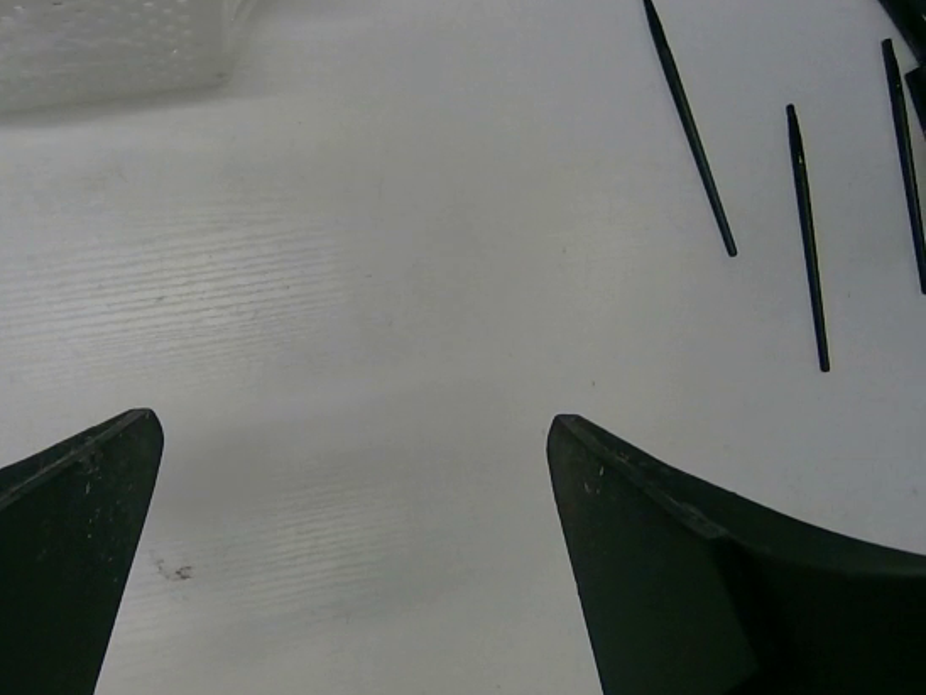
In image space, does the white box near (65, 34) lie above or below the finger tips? above
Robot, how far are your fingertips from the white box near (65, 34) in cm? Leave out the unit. 19.9
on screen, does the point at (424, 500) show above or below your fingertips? below
